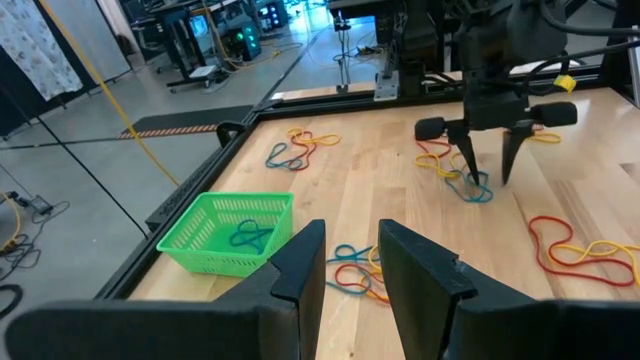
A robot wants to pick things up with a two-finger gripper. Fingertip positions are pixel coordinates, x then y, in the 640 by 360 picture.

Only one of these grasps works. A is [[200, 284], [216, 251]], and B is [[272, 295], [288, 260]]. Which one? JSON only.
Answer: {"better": "A", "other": "slips"}

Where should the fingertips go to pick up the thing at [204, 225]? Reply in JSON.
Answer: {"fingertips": [[239, 251], [254, 293]]}

